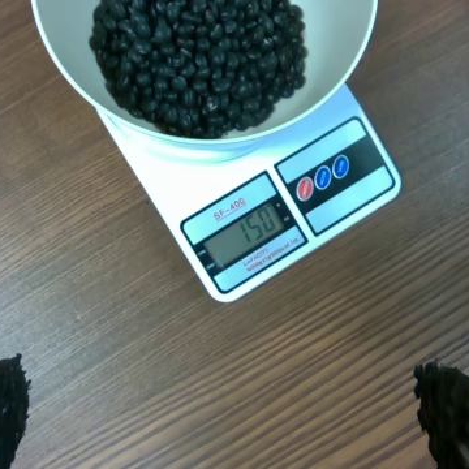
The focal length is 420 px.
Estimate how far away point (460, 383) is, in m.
0.09
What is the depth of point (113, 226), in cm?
29.2
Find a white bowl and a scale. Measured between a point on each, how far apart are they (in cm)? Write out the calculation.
White bowl: pixel (338, 18), depth ≈ 23.7 cm
Scale: pixel (255, 207), depth ≈ 27.8 cm
Difference across the image ≈ 11.3 cm
Depth difference = 27.8 − 23.7 = 4.1 cm
Total distance = √(difference across the image² + depth difference²) = √(11.3² + 4.1²) = 12.0 cm
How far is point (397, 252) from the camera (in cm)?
30.2
